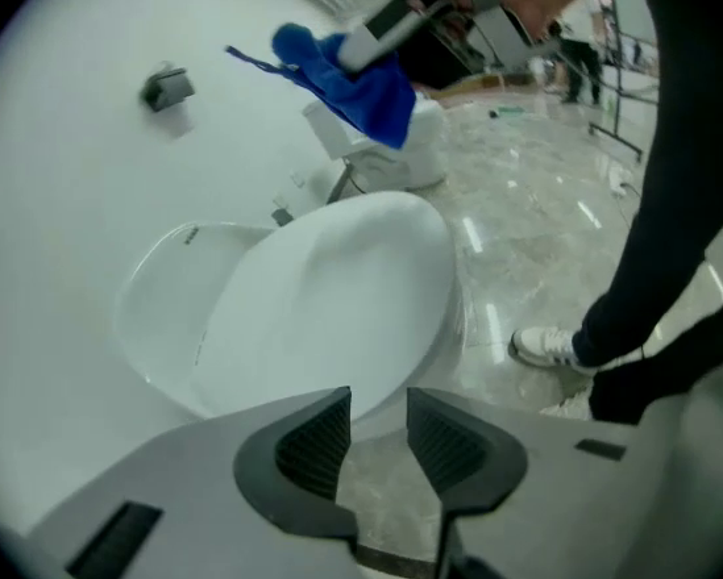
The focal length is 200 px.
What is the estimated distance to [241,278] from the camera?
0.37 metres

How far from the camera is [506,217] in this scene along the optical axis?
0.72 m

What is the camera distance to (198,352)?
0.29 meters

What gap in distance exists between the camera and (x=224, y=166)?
687mm

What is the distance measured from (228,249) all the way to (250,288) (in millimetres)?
169

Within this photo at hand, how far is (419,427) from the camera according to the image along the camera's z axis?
91 millimetres

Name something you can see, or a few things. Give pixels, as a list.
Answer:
- lid (325,304)

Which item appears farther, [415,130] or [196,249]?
[415,130]

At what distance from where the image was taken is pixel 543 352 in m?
0.38

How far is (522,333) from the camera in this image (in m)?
0.45

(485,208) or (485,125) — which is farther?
(485,125)

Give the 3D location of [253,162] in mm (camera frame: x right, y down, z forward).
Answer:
(-537, -619, 825)

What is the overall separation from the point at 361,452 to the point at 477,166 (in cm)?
153.2

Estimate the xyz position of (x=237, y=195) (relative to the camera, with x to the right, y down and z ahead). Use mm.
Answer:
(-541, -406, 751)

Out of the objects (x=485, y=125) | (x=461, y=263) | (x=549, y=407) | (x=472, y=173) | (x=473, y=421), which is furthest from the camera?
(x=485, y=125)

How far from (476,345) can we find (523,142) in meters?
1.50

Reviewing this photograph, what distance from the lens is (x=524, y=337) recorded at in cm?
43.0

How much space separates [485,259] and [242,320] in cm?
77.1
